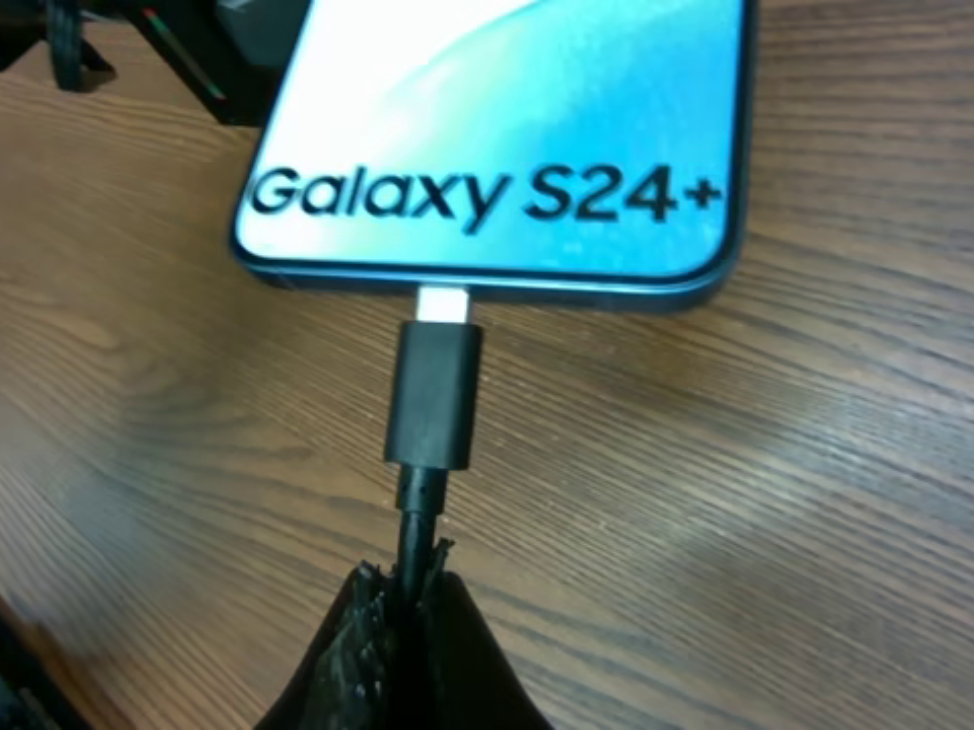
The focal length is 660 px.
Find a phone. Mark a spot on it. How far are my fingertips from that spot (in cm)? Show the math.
Where the fingertips would meet: pixel (421, 603), depth ≈ 9.5 cm
Phone: pixel (502, 151), depth ≈ 9.6 cm
Forward = object depth − fingertip depth = 9.6 − 9.5 = 0.1 cm
Right of the fingertips ≈ 1.2 cm
Down from the fingertips ≈ -6.6 cm
Straight-line distance = √(forward² + right² + down²) = √(0.1² + 1.2² + (-6.6)²) = 6.7 cm
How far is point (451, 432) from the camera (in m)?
0.09
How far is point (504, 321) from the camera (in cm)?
29.9
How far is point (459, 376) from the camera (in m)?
0.09
